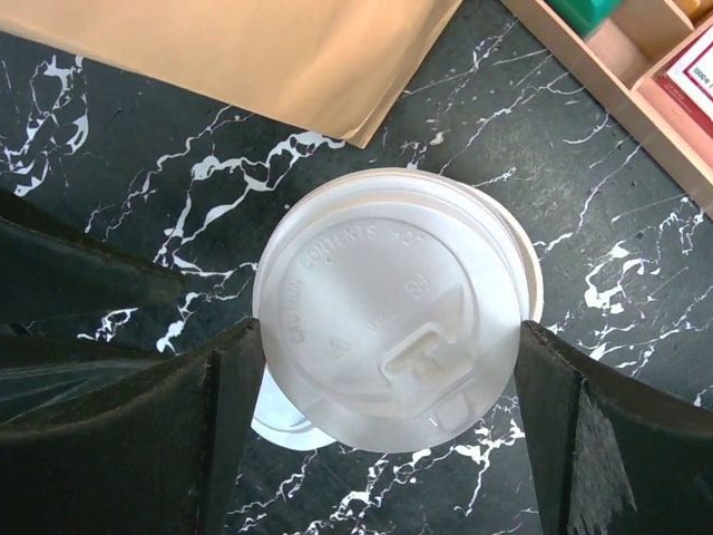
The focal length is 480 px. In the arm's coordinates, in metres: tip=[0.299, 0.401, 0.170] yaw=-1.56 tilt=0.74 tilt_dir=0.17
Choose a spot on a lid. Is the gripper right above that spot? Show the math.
Lid: pixel (393, 301)
Where the gripper would land: (387, 329)
Error right in the image ≈ 0.003 m
Error up in the image ≈ 0.010 m
Image right, in the arm's axes = (cos(yaw), sin(yaw)) = (cos(-1.56), sin(-1.56)) = (0.011, -1.000)
Image up, in the arm's axes = (-sin(yaw), cos(yaw)) = (1.000, 0.011)
Move = error right × image right + error up × image up = 0.003 × (0.011, -1.000) + 0.010 × (1.000, 0.011) = (0.010, -0.003) m
New position = tip + move = (0.299, 0.401) + (0.010, -0.003) = (0.309, 0.398) m
Distance to move = √(0.010² + (-0.003)²) = 0.010 m
Lined up (within 0.02 m)? 0.010 < 0.02, so yes
